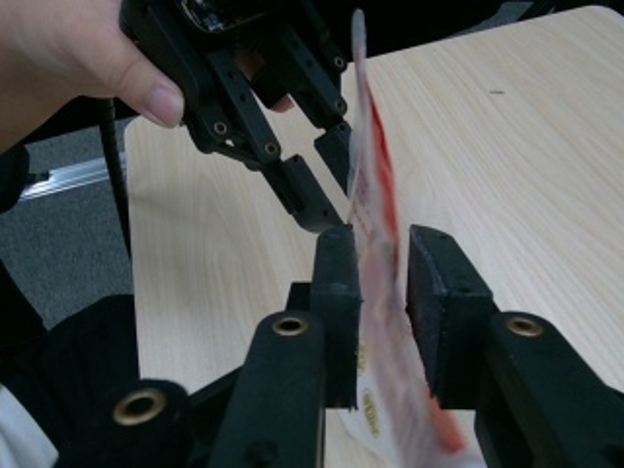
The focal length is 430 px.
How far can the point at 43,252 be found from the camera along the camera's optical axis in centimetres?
114.4

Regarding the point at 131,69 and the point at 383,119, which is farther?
the point at 383,119

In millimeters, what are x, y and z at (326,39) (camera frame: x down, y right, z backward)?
(-93, 7, -202)

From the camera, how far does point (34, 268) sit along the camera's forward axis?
3.669ft

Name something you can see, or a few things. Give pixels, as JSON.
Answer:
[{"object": "packet", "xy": [379, 205]}]

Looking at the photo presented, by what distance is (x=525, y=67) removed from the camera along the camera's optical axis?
0.445 metres

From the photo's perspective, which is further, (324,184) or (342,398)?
(324,184)

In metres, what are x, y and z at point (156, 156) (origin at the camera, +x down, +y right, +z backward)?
(-0.074, -0.148, -0.420)

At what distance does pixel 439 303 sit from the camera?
7.5 centimetres

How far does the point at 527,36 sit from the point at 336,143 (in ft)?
1.334

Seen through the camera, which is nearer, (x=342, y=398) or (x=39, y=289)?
(x=342, y=398)

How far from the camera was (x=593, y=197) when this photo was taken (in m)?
0.339

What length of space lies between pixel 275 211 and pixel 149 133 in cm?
17.3

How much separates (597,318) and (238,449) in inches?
12.38

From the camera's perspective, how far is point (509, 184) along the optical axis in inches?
14.04

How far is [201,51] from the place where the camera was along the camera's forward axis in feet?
0.569

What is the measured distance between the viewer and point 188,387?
0.288m

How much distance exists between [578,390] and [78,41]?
221mm
